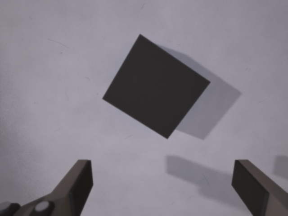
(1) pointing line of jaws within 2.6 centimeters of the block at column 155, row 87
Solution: no
